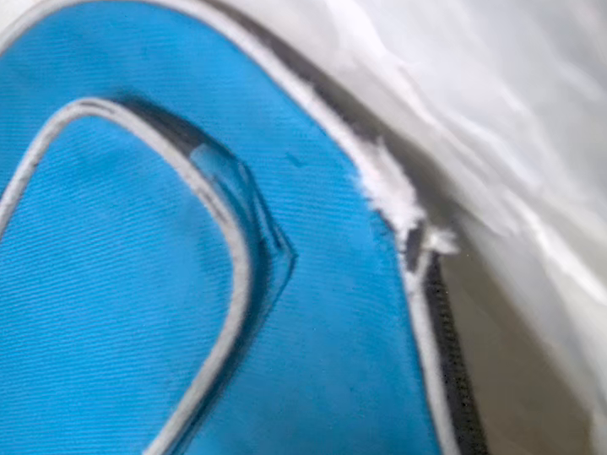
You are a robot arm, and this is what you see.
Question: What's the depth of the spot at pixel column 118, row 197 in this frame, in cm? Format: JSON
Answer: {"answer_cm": 13.3}

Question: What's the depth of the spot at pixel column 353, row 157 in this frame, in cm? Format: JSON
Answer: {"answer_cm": 11.2}

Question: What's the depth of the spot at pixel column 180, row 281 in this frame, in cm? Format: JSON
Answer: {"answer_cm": 12.8}

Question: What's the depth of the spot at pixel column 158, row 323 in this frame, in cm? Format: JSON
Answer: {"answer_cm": 13.0}

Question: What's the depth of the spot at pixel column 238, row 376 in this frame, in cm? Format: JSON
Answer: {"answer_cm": 12.4}

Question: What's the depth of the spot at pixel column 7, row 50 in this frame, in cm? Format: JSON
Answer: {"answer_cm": 15.1}

